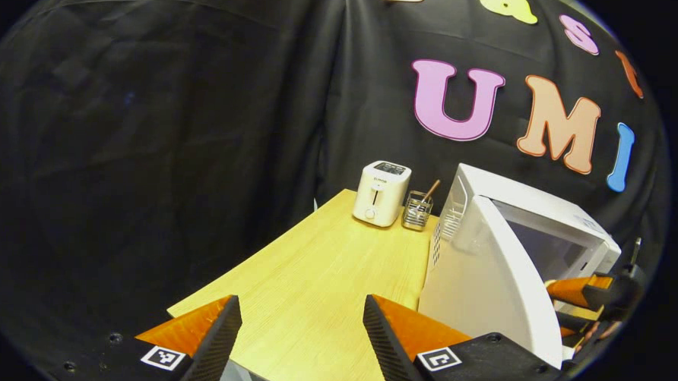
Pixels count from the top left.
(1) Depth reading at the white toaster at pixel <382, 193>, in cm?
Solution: 61.1 centimetres.
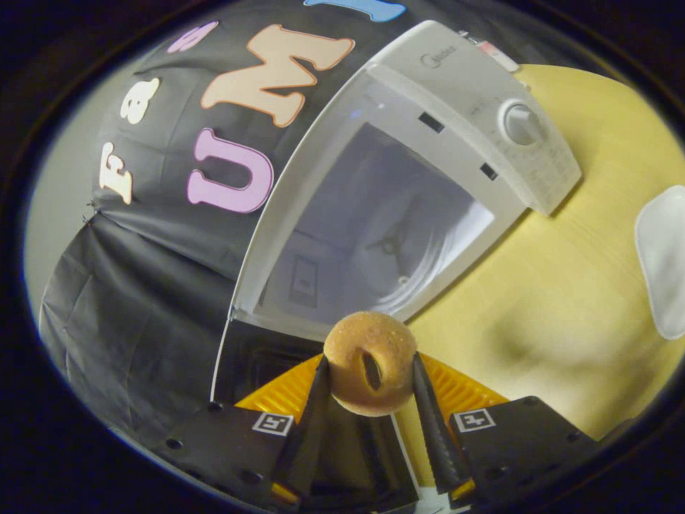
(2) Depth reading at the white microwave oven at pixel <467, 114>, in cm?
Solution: 10.5 centimetres.
